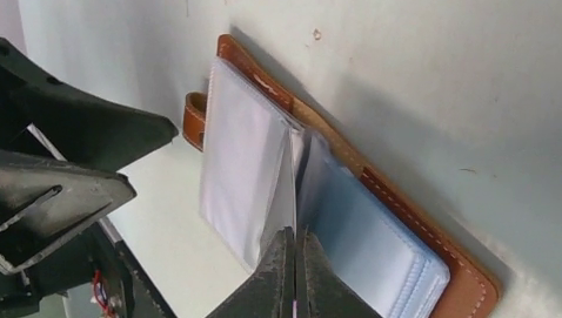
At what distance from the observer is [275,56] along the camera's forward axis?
0.671 feet

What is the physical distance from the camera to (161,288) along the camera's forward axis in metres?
0.404

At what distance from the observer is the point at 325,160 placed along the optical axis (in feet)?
0.583

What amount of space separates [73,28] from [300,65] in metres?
0.337

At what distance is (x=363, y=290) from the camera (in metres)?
0.171

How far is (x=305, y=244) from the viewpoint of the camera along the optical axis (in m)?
0.127

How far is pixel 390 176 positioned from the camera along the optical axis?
0.164 metres

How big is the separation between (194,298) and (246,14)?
0.683ft

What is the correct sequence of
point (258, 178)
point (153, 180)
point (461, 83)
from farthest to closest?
point (153, 180) > point (258, 178) > point (461, 83)

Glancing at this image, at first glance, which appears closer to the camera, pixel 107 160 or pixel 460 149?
pixel 460 149

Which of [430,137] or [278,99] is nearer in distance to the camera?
[430,137]

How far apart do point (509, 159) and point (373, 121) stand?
0.163 ft

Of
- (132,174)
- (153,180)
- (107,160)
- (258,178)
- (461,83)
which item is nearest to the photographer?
(461,83)

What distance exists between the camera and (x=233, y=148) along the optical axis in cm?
22.6

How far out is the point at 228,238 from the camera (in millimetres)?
252

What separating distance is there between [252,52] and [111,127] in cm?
12.0

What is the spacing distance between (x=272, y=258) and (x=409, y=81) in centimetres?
6.9

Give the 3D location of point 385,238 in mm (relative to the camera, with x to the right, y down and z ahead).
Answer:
(33, 25, 157)

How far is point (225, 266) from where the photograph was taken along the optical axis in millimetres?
290

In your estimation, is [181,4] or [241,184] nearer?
[241,184]

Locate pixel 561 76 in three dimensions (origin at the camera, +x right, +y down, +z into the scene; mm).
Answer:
(63, -19, 112)

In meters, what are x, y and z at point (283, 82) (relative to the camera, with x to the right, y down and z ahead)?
(0.001, -0.030, 0.204)

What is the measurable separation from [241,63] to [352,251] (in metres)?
0.093
